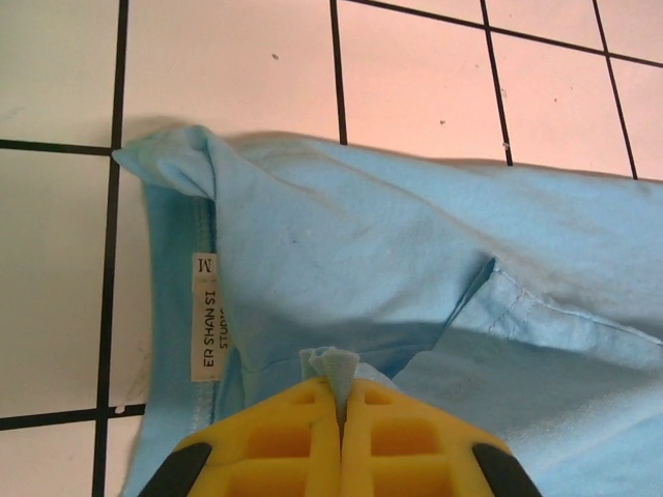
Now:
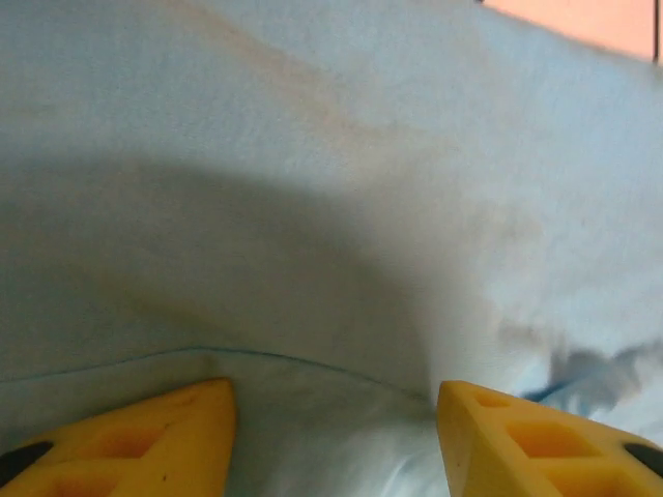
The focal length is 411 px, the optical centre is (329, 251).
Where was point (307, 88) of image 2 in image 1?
[414, 165]
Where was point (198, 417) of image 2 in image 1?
on the gripper
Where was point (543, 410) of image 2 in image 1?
on the gripper
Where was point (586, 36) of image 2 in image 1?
[566, 125]
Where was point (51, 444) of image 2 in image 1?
on the gripper
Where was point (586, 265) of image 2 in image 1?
[593, 259]
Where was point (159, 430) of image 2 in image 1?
on the gripper
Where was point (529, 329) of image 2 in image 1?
[559, 296]
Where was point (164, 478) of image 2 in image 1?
on the gripper
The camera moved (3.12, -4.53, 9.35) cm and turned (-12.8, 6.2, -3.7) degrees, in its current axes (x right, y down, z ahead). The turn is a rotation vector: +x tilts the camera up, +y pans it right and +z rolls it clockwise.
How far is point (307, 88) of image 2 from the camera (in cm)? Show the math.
In image 1: (414, 165)
Lens distortion: small
Without the rotation = (414, 165) rotated by (12.8, -6.2, 3.7) degrees = (382, 70)
Disparity in x = 382 - 307 = 75 px
Pixels from centre = 382 - 329 = 53 px
Depth = (focal length * move right - pixels from centre * move ahead) / disparity = (411 * 3.12 - 53 * 9.35) / 75 = (1282.32 - 495.55) / 75 = 786.77 / 75 = 10.5 cm
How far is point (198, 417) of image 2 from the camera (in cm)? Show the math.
In image 1: it moves with the camera, so can't triangulate
Depth: about 7.3 cm
